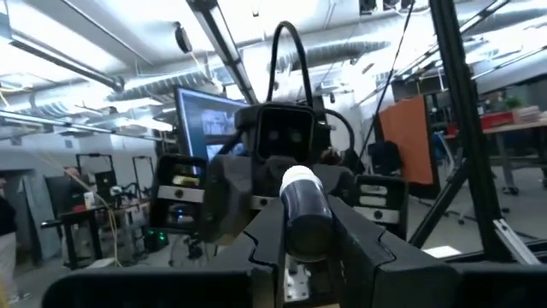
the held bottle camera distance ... 88 mm
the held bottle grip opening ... 15 mm
